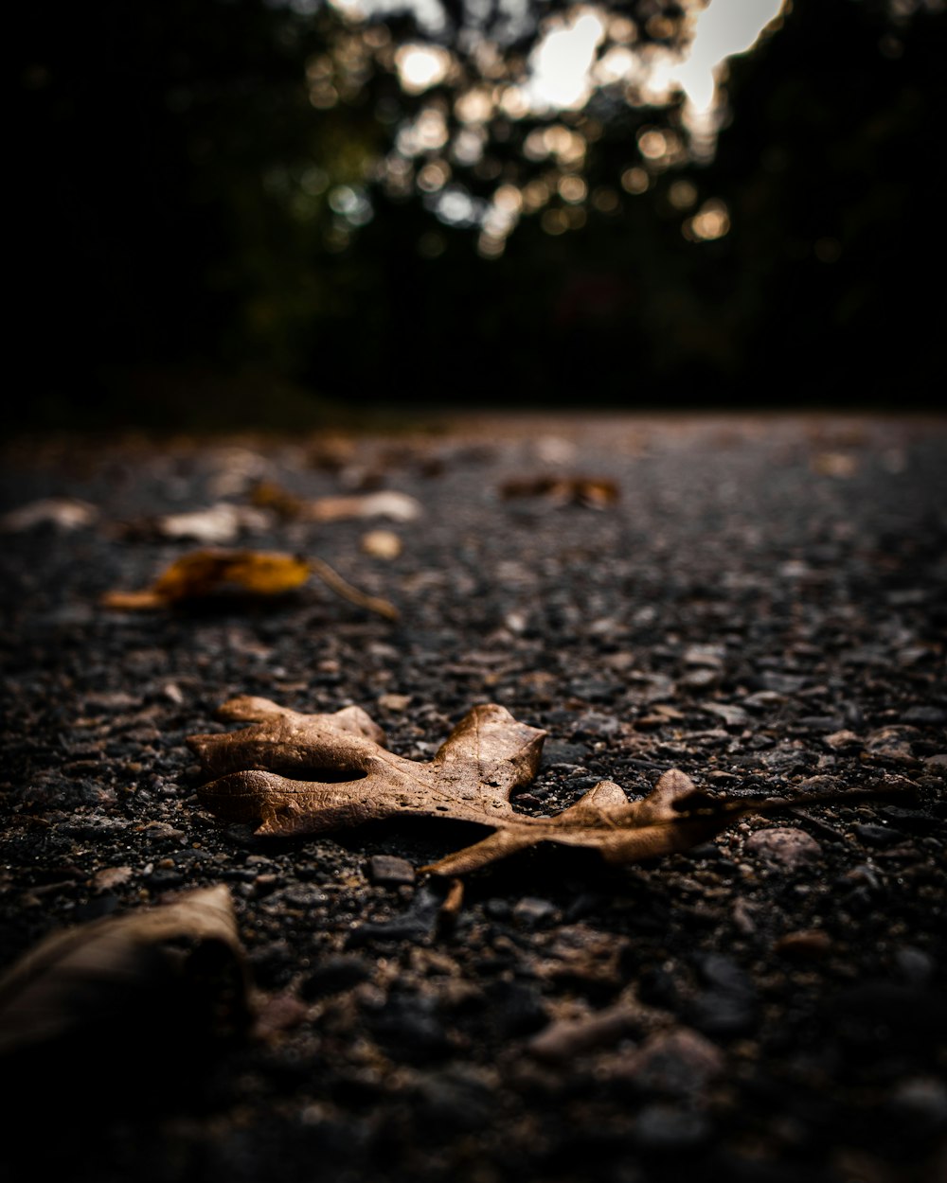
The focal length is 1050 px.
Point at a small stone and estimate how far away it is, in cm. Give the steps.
Position in the image: (672, 1063)
Endpoints: (616, 1070), (723, 1056)
Span in pixels = √((723 - 616)² + (1070 - 1056)²) = 108 px
Physical span ≈ 1.5 cm
Distance = focal length · physical span / span in pixels = 1050 · 1.5 / 108 = 14.6 cm
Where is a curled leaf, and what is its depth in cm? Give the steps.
Position in the image: (449, 786)
Endpoints: (193, 749), (842, 796)
Span in pixels = √((842 - 193)² + (796 - 749)²) = 651 px
Physical span ≈ 12.6 cm
Distance = focal length · physical span / span in pixels = 1050 · 12.6 / 651 = 20.3 cm
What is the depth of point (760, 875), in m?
0.18
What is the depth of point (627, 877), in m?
0.18
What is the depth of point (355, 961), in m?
0.17
